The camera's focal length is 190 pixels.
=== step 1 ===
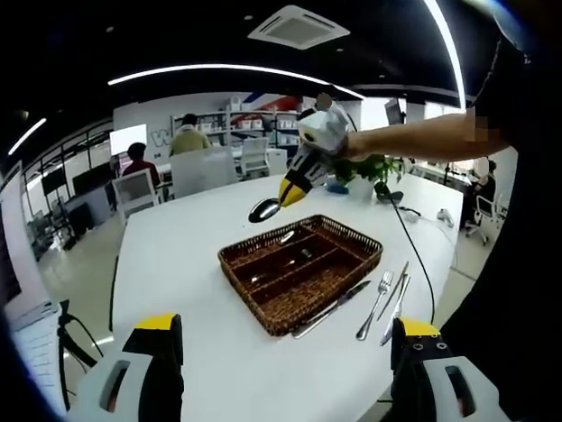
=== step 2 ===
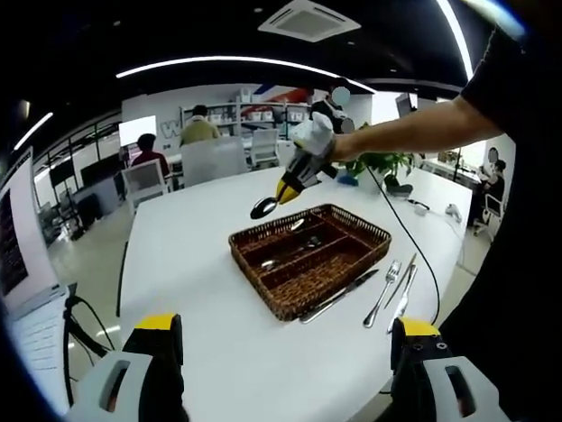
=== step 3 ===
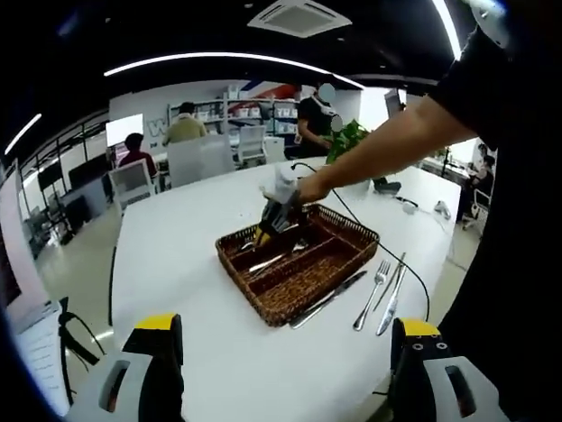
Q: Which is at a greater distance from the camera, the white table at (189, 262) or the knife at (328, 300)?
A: The white table
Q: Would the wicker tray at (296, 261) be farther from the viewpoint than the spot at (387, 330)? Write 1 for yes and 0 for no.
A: 1
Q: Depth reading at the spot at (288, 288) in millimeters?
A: 369mm
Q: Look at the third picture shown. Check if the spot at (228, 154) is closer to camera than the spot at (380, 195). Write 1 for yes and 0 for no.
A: 0
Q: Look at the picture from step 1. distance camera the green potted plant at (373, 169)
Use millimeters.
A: 733mm
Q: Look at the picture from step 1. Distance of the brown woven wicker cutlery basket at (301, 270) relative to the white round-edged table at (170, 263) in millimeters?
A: 373mm
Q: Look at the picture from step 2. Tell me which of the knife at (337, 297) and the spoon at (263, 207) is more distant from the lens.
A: The spoon
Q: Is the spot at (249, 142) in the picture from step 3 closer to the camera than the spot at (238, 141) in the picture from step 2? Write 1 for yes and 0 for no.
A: 0
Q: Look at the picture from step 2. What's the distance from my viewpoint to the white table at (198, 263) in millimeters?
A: 438mm
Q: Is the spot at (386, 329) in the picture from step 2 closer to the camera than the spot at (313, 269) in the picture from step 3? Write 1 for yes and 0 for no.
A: 1
